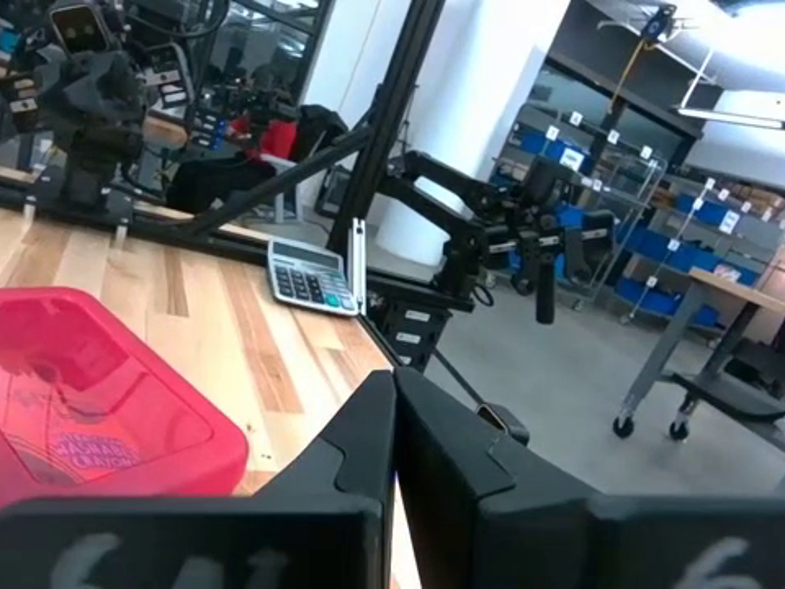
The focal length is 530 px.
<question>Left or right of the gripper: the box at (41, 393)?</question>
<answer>left</answer>
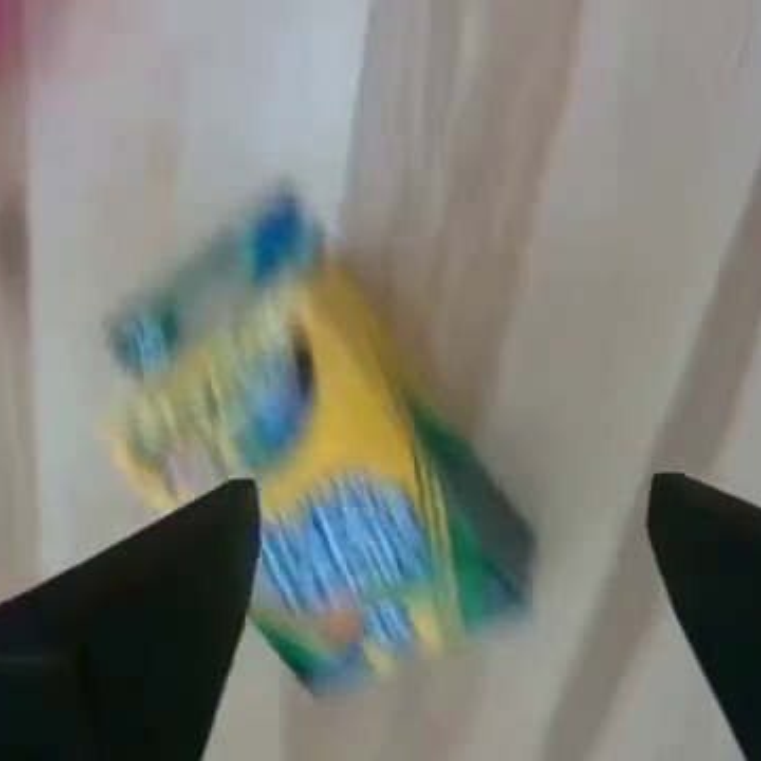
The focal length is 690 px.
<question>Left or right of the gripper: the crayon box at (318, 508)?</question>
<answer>left</answer>
